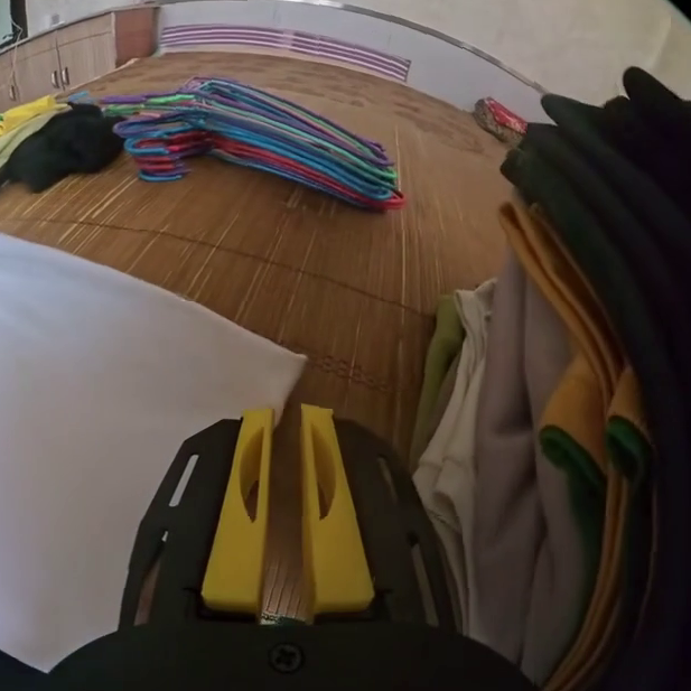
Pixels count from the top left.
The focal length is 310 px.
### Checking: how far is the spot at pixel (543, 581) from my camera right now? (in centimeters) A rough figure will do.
Around 9 centimeters

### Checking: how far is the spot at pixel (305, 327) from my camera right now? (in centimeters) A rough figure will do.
Around 29 centimeters

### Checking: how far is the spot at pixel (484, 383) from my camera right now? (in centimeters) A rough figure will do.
Around 21 centimeters

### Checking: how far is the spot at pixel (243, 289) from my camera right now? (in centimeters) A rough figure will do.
Around 29 centimeters

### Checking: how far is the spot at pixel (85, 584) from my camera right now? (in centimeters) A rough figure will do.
Around 11 centimeters

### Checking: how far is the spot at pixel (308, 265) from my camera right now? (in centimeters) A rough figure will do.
Around 34 centimeters

